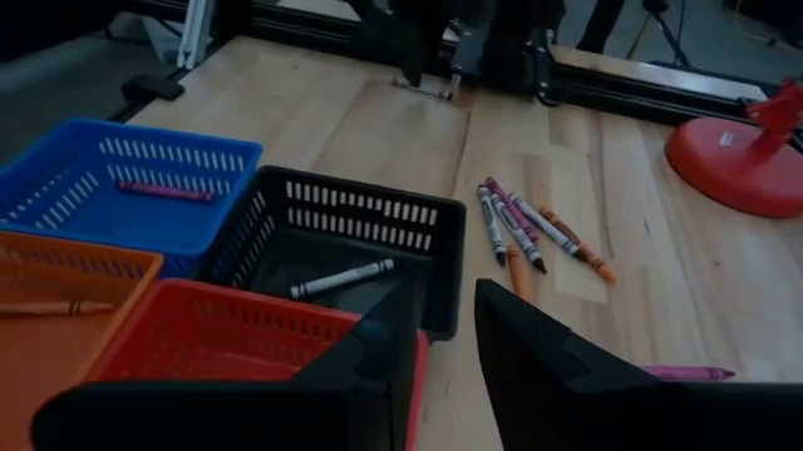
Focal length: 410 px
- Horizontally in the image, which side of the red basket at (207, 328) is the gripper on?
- Right
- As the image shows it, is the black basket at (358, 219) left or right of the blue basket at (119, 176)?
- Right
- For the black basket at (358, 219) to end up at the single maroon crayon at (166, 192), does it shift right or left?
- Left
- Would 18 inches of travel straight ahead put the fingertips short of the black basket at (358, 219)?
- No
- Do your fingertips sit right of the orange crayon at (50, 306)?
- Yes
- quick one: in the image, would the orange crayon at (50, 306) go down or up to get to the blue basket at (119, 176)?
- Up
